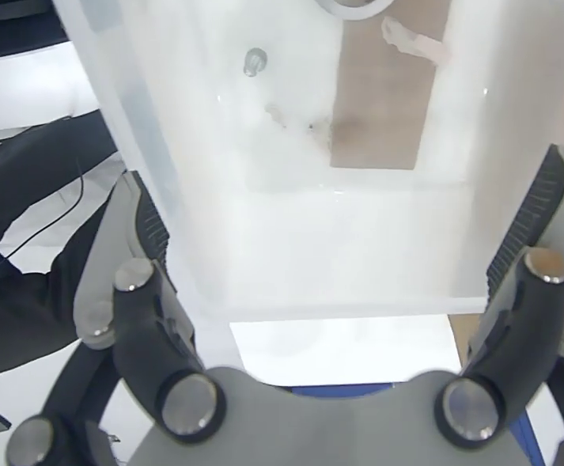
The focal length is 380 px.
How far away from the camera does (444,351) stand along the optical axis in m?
0.468

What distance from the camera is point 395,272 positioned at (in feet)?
1.173

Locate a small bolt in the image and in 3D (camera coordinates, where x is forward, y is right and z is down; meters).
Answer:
(254,60), at (0.213, -0.015, -0.102)

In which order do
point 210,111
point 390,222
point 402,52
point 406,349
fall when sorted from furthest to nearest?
point 406,349 > point 390,222 > point 210,111 > point 402,52

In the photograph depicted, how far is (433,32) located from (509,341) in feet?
0.620

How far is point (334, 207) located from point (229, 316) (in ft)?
0.385

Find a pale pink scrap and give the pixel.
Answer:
(413,41)

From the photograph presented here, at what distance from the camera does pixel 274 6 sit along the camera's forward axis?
0.621 feet

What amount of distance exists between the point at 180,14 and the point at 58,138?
2.270 ft

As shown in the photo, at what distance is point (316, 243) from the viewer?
1.093 ft

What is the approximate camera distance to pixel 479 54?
20.3cm

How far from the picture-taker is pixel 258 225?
1.047 feet

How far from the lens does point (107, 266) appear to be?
10.0 cm

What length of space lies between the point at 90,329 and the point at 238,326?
0.353 m

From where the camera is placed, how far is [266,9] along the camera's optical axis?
190 millimetres

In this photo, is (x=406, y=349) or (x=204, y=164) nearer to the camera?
(x=204, y=164)

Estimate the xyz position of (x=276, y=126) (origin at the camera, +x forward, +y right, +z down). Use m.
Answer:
(0.248, -0.001, -0.071)

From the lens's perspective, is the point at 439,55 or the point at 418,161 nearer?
the point at 439,55

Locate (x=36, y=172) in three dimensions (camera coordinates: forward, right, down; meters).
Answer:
(0.770, -0.475, -0.117)
